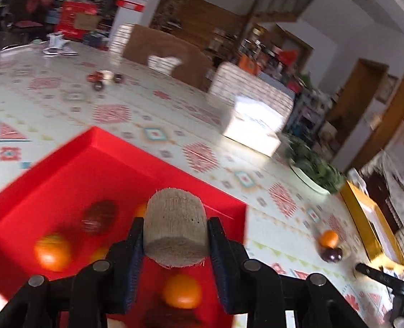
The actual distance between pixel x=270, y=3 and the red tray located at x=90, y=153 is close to five hundred twenty-four centimetres.
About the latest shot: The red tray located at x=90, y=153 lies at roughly twenty-seven centimetres from the camera.
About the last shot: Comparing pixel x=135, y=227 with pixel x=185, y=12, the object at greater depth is pixel x=185, y=12.
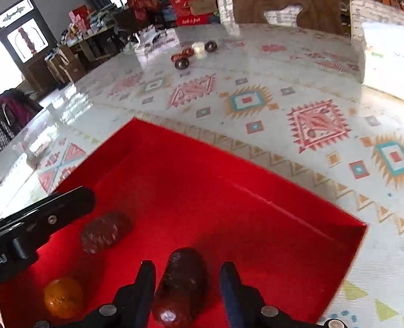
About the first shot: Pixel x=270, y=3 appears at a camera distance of three hundred seventy-six centimetres.
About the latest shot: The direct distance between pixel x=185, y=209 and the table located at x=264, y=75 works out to twenty-four centimetres.
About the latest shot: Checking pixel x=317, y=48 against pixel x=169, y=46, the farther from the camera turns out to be pixel x=169, y=46.
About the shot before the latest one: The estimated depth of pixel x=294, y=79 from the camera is two hundred seventy centimetres.
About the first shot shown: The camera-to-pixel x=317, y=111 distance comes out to three hundred sixty-six centimetres.
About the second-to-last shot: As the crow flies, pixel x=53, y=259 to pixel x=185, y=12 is four hundred forty-four centimetres.
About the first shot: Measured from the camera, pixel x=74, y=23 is one hundred ninety-two centimetres away.
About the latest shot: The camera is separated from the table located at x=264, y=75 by thirty-two centimetres.
